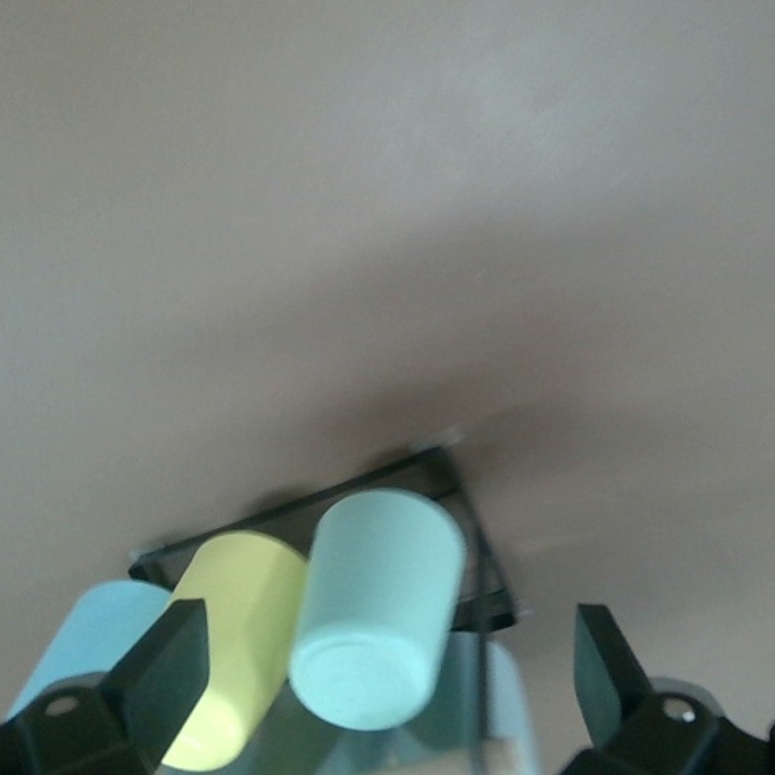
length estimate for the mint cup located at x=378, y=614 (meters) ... 0.103
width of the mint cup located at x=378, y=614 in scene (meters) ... 0.064
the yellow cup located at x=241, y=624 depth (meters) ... 0.278
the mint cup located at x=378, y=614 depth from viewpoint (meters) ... 0.245
